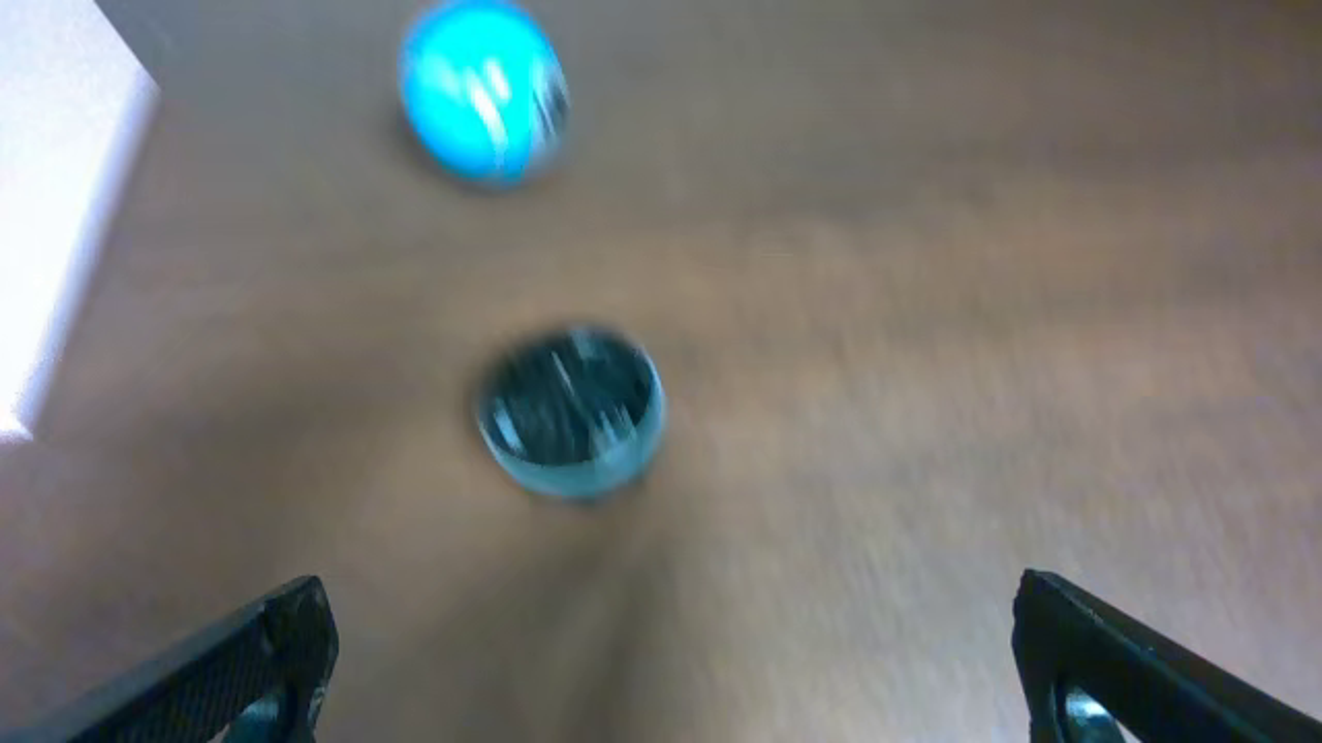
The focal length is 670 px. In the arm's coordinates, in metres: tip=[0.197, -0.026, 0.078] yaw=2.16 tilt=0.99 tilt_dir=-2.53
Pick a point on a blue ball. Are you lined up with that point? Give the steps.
Blue ball: pixel (484, 93)
Going straight down, the gripper lands at: (664, 691)
Error right in the image ≈ -0.060 m
Error up in the image ≈ 0.178 m
Image right, in the arm's axes = (cos(yaw), sin(yaw)) = (cos(2.16), sin(2.16)) = (-0.556, 0.831)
Image up, in the arm's axes = (-sin(yaw), cos(yaw)) = (-0.831, -0.556)
Move = error right × image right + error up × image up = -0.060 × (-0.556, 0.831) + 0.178 × (-0.831, -0.556) = (-0.115, -0.149) m
Goal = tip + move = (0.197, -0.026) + (-0.115, -0.149) = (0.082, -0.175) m
Distance to move = √((-0.115)² + (-0.149)²) = 0.188 m
Lined up (within 0.02 m)? 0.188 ≥ 0.02, so no
